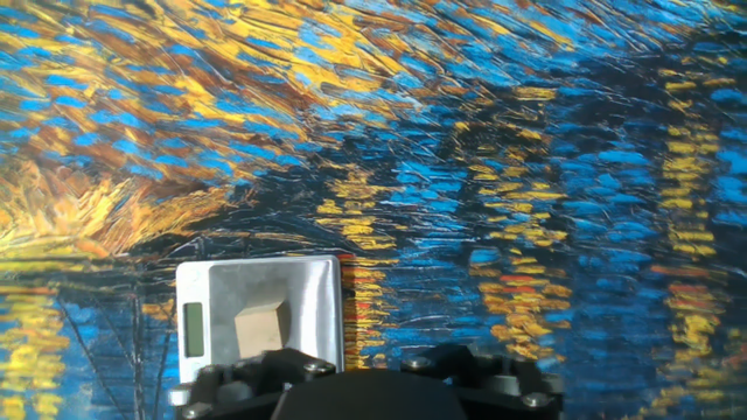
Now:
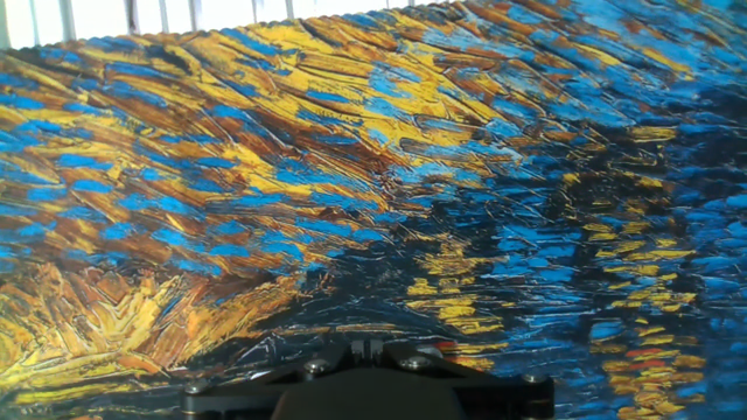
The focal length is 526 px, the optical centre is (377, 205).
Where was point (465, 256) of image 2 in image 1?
[368, 183]
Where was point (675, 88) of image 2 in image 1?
[557, 56]
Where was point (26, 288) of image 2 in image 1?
[10, 179]
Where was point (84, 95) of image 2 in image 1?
[71, 28]
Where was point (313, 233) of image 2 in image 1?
[243, 155]
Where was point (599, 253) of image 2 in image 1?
[481, 191]
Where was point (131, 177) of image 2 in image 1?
[101, 97]
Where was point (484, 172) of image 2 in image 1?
[390, 115]
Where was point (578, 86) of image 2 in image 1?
[472, 50]
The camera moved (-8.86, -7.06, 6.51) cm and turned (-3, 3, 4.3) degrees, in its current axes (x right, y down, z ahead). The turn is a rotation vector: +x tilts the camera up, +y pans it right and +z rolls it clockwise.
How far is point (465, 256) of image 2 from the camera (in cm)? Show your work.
Match in image 1: (368, 183)
Lens distortion: small
Without the rotation = (368, 183) rotated by (3, -3, -4.3) degrees = (338, 157)
Shift in x = 338 − 465 = -127 px
Pixels from centre = 338 − 377 = -39 px
Depth = (focal length × move right − pixels from centre × move ahead) / shift = (526 × (-8.86) − (-39) × 6.51) / (-127) = (-4660.36 − (-253.89)) / (-127) = -4406.47 / (-127) = 34.7 cm
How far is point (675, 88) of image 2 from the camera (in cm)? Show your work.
Match in image 1: (557, 56)
Lens distortion: small
Without the rotation = (557, 56) rotated by (3, -3, -4.3) degrees = (517, 16)
Shift in x = 517 − 675 = -158 px
Pixels from centre = 517 − 377 = 140 px
Depth = (focal length × move right − pixels from centre × move ahead) / shift = (526 × (-8.86) − 140 × 6.51) / (-158) = (-4660.36 − 911.4) / (-158) = -5571.76 / (-158) = 35.3 cm
